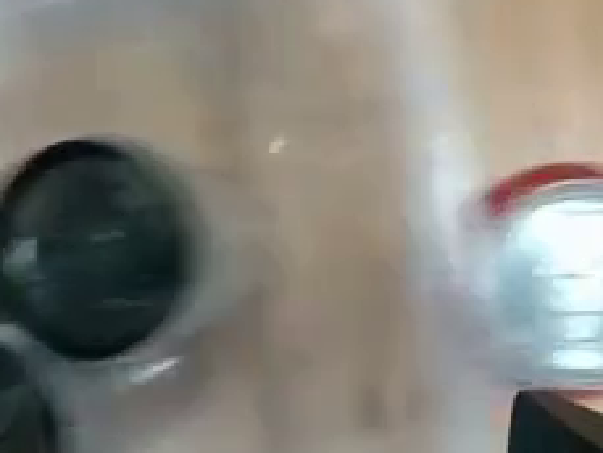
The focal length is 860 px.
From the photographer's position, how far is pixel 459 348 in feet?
1.139

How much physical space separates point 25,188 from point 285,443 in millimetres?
188

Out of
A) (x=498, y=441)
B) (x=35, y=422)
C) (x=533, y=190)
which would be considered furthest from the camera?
(x=498, y=441)

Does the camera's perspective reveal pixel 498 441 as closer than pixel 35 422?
No

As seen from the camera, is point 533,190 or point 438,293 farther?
point 438,293

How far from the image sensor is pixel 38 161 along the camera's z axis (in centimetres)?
20.3

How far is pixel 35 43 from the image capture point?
0.366 m

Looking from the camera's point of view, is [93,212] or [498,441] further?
[498,441]

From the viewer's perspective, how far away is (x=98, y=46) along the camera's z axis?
0.363 meters

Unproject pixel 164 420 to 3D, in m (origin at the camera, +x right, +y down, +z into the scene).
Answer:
(-0.059, 0.082, 0.355)

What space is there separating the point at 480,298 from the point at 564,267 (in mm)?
22

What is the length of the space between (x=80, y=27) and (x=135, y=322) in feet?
0.673

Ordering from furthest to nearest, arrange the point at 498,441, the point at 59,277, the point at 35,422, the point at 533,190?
the point at 498,441
the point at 533,190
the point at 59,277
the point at 35,422

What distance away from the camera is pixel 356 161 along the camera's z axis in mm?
353

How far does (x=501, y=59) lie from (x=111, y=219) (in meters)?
0.203

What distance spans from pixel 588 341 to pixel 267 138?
6.70 inches

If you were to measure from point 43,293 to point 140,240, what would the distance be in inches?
1.06

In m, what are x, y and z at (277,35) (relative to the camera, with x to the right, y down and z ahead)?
(-0.011, -0.078, 0.358)

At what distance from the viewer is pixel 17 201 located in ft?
0.664

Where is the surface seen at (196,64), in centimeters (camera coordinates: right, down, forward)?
(-4.5, -6.8, 36.0)

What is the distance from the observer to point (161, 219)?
20.1 centimetres

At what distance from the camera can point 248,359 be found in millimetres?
353

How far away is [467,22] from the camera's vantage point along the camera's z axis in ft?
1.154
